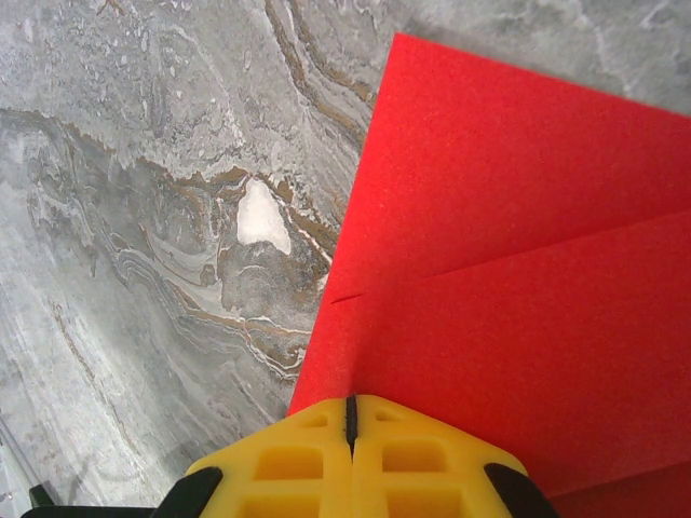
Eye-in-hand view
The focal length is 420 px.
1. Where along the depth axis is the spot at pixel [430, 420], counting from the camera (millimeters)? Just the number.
77
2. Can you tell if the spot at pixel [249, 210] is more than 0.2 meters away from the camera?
No.
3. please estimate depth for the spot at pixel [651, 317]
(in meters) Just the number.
0.057
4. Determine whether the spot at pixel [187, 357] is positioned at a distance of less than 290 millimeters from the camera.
Yes.
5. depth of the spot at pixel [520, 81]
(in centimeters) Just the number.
5.9
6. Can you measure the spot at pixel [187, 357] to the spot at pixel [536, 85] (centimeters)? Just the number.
13.6
